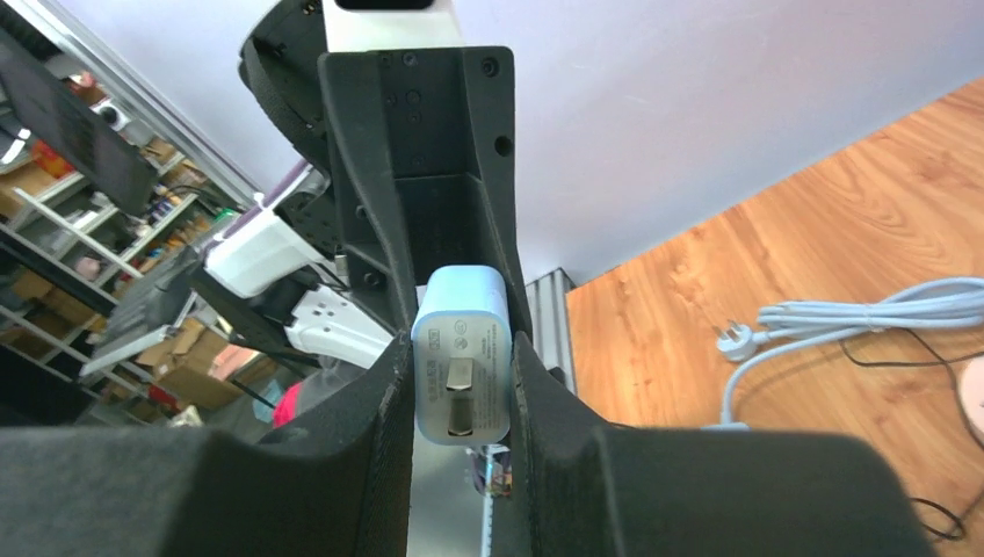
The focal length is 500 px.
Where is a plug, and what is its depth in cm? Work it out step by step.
Pixel: (736, 339)
Edge pixels: (719, 348), (753, 333)
Apparent size = sqrt((753 - 719)^2 + (348 - 333)^2) = 37 px
True size: about 3.4 cm
Depth = focal length * true size / apparent size = 500 * 3.4 / 37 = 45.9 cm
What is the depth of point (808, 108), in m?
0.63
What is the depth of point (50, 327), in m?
3.94
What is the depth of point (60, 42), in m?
0.61
